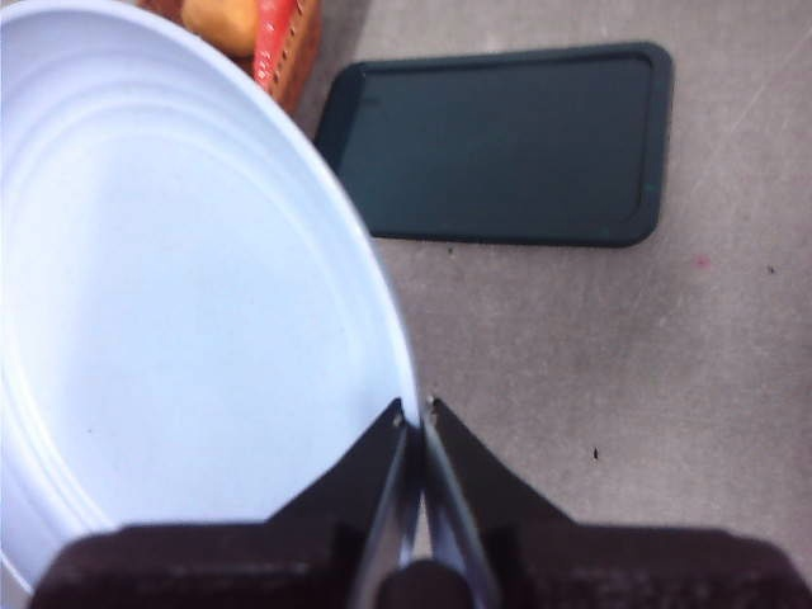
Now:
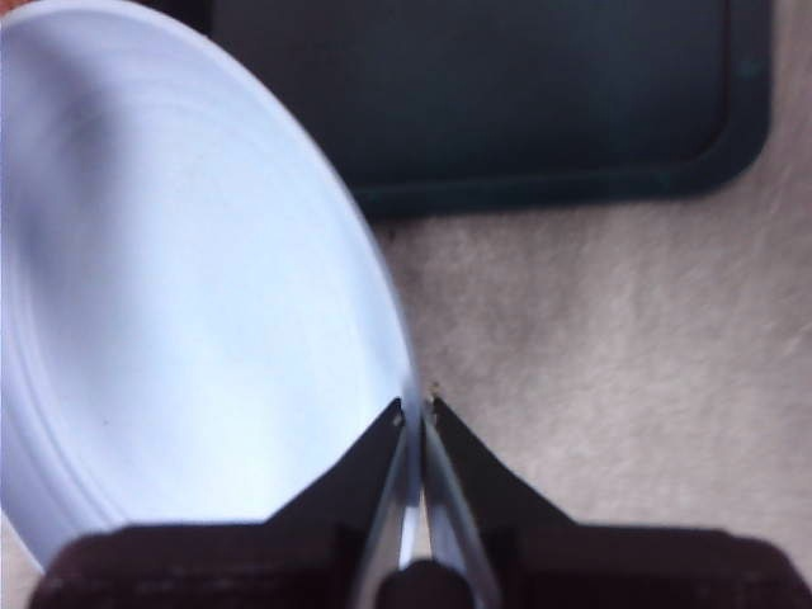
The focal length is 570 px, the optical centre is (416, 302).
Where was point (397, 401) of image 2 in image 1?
on the gripper
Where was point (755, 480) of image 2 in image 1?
[639, 391]
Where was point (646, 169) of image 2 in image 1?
[596, 229]
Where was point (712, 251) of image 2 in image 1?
[626, 273]
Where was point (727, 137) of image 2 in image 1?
[637, 219]
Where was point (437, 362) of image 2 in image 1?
[464, 320]
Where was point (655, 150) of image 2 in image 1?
[602, 221]
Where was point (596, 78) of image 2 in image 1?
[576, 186]
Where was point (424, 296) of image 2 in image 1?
[463, 283]
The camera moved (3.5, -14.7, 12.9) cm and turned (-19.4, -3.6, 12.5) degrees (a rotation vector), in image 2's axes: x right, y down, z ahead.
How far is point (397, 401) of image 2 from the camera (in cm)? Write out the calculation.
Match in image 1: it moves with the camera, so can't triangulate
Estimated depth ≈ 12.5 cm
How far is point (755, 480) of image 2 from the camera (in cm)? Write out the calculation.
Match in image 1: (639, 391)
Lens distortion: small
Corrected for the turn = (639, 391) rotated by (19.4, 3.6, -12.5) degrees = (679, 140)
Parallax in y = 140 - 480 = -340 px
Pixels from centre = 140 - 302 = -162 px
Depth = (focal length · move down - pixels from centre · move ahead) / parallax = (570 · (-14.7) - (-162) · 12.9) / (-340) = (-8379 - (-2089.8)) / (-340) = -6289.2 / (-340) = 18.5 cm
